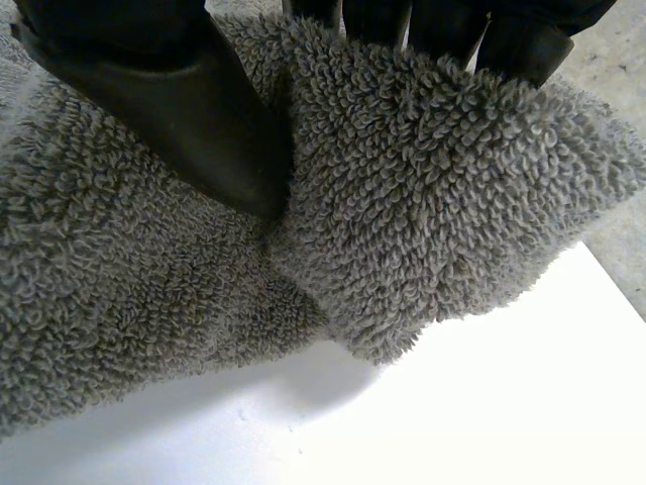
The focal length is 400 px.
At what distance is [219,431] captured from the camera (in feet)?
0.701

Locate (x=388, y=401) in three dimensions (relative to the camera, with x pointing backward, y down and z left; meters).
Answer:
(-0.255, 0.105, -0.044)

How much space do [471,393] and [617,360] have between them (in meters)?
0.227

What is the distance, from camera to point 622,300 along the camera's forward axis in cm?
52.0

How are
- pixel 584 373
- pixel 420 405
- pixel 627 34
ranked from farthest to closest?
pixel 627 34 > pixel 584 373 > pixel 420 405

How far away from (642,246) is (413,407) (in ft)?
1.584

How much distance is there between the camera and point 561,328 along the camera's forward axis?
1.219ft

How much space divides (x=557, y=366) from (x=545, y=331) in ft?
0.099

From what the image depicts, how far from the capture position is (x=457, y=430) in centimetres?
26.6

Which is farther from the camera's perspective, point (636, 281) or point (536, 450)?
point (636, 281)

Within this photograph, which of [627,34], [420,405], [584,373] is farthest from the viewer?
[627,34]

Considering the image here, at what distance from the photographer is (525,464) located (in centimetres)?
27.1

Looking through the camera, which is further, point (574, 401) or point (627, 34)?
point (627, 34)

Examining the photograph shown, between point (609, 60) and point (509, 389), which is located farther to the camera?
point (609, 60)

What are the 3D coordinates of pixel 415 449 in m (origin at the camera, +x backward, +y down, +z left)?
(-0.250, 0.133, -0.061)

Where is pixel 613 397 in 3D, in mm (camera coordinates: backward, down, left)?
(-356, 143, -266)

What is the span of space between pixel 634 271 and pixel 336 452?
54.3 cm

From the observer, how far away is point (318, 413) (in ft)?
0.765

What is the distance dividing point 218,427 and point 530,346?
0.863 ft

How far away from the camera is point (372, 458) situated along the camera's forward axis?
0.236 meters

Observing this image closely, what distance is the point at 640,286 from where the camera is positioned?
0.548m

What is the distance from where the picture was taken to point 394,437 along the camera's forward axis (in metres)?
0.248

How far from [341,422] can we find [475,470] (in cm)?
9.9
